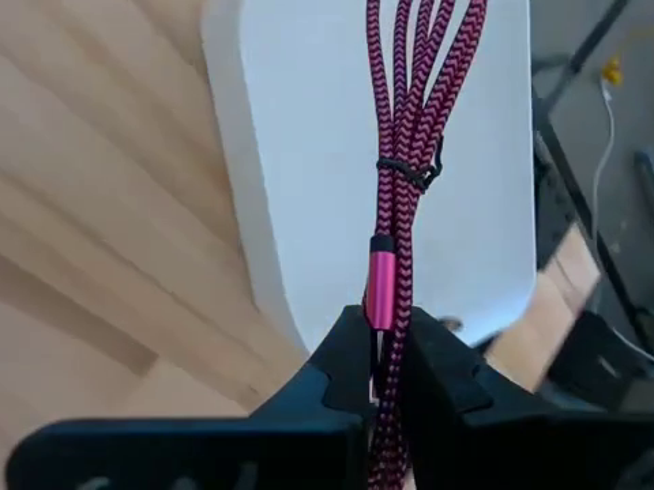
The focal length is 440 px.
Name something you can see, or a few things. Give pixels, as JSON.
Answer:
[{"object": "red cable", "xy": [399, 136]}]

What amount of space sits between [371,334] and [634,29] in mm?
2655

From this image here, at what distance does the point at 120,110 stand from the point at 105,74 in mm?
16

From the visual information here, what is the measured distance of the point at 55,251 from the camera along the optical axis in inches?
7.82

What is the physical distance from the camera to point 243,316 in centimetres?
24.9

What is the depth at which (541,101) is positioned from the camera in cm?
174.2

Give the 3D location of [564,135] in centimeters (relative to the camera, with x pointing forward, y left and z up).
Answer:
(185.7, -102.1, 47.0)

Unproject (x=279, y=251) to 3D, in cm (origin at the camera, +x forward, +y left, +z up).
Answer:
(19.0, 2.0, -0.3)

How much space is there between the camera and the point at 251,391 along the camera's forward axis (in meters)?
0.26

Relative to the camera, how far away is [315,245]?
254 millimetres

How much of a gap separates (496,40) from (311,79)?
99 millimetres

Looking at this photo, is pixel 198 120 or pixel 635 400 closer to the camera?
pixel 198 120

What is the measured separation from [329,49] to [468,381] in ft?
0.76

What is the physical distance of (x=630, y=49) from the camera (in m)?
2.06

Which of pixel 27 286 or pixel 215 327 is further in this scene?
pixel 215 327

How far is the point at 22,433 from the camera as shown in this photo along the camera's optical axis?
0.661 ft

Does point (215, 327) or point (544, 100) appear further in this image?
point (544, 100)

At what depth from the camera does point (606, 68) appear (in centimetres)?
196.1
